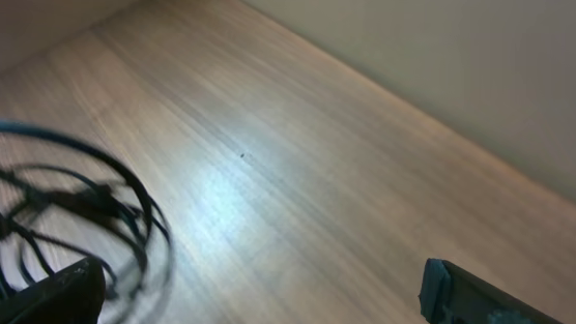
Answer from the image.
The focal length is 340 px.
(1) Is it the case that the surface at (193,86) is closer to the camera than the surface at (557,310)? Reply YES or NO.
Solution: NO
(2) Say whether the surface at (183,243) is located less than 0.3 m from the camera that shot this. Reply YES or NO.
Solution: NO
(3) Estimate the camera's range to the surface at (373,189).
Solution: The depth is 0.443 m.
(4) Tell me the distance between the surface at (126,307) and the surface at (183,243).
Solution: 0.094 m or so.
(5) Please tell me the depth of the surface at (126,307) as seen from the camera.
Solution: It's 0.381 m away.
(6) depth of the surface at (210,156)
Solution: I'd say 0.489 m.
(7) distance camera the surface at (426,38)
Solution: About 0.438 m from the camera.
